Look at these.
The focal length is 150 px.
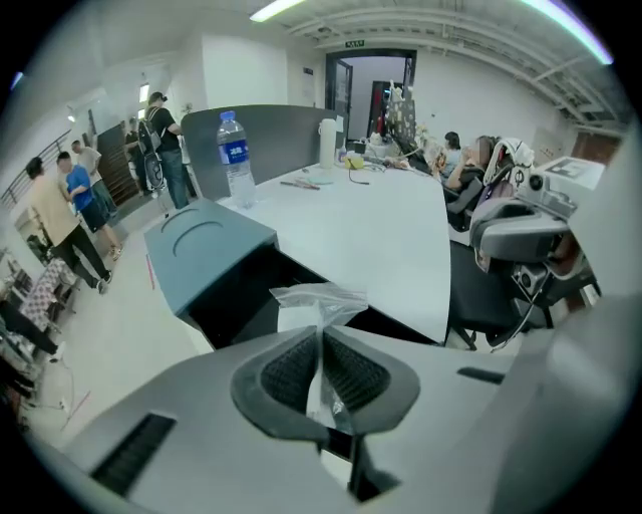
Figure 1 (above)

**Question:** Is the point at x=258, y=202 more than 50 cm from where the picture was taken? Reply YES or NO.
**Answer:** NO.

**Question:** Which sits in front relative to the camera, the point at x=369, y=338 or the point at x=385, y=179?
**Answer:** The point at x=369, y=338.

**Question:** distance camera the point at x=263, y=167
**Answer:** About 45.5 cm.

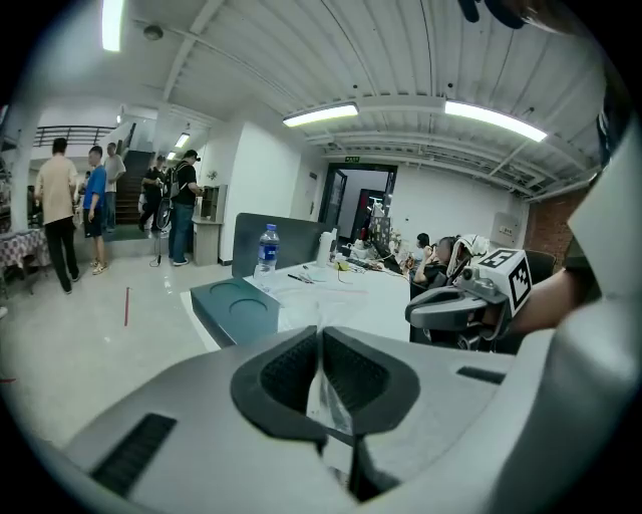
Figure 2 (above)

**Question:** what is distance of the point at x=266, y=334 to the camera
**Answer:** About 24.4 cm.

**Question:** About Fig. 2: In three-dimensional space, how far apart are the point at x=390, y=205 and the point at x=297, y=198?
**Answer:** About 227.4 cm.

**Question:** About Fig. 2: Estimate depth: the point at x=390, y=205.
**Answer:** About 339.0 cm.

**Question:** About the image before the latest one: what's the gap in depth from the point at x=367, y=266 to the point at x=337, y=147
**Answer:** About 47.4 cm.

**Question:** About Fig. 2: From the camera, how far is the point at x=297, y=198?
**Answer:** About 352.3 cm.

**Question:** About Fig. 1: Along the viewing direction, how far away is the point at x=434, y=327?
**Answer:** About 17.1 cm.

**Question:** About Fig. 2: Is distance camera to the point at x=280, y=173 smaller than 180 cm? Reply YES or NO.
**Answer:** NO.

